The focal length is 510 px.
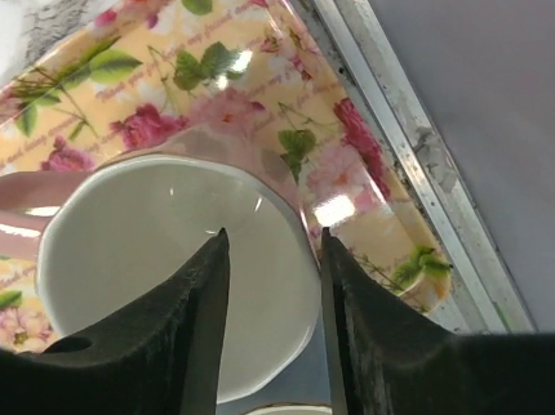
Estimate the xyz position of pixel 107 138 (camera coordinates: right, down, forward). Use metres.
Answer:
(-0.084, -0.034, 0.252)

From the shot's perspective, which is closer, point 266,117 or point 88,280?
point 88,280

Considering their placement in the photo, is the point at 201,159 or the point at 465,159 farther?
the point at 465,159

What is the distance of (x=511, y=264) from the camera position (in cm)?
30.2

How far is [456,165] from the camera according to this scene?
0.923ft

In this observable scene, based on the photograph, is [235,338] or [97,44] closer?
[235,338]

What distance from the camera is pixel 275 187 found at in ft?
0.468

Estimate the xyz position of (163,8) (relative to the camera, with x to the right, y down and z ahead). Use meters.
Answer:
(-0.053, -0.093, 0.232)

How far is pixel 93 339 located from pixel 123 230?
0.092m

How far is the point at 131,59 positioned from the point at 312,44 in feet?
0.287

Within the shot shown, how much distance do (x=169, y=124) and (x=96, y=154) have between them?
0.132 ft

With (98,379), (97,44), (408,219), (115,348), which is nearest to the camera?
(98,379)

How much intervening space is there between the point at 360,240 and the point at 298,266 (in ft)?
0.410

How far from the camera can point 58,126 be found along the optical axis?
0.250 m

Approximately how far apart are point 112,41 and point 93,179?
0.121m

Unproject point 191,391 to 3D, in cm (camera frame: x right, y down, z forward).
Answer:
(-1.5, 3.2, 9.0)

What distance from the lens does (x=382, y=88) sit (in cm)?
26.8

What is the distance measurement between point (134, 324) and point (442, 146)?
232 millimetres

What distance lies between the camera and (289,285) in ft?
0.516

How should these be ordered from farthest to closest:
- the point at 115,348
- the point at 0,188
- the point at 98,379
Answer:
the point at 0,188
the point at 115,348
the point at 98,379

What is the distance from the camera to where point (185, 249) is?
18.6cm

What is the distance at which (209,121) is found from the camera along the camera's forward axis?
0.817ft

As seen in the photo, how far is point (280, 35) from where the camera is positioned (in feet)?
0.774
